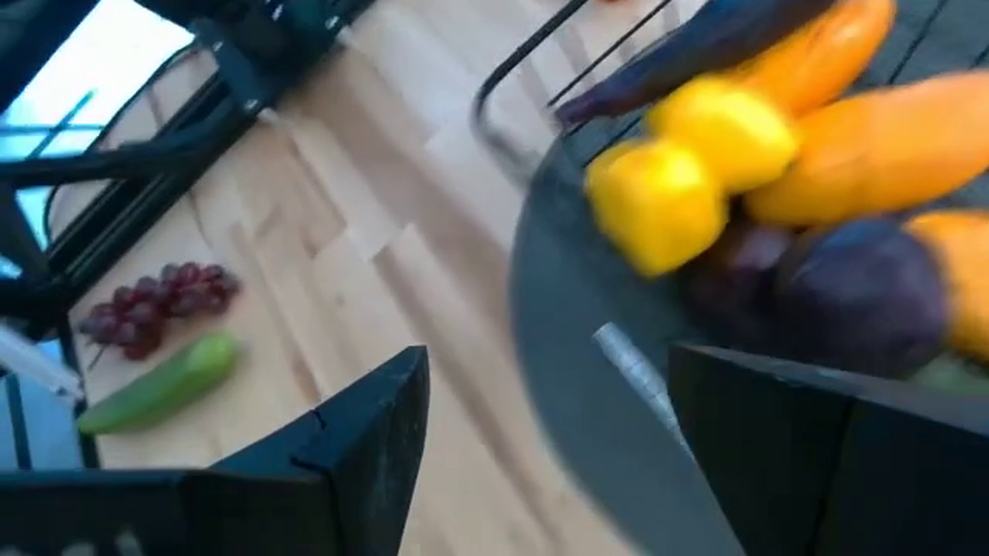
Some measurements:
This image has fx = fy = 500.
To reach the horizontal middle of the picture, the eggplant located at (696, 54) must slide left.
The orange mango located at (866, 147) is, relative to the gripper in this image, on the right.
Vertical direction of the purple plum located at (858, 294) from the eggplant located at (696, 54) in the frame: down
